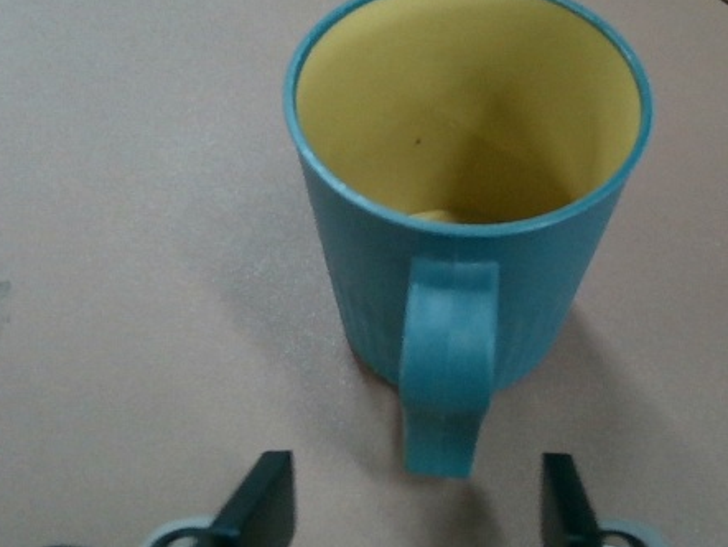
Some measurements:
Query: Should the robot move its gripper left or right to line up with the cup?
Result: right
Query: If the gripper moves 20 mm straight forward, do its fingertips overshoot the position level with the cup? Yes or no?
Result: no
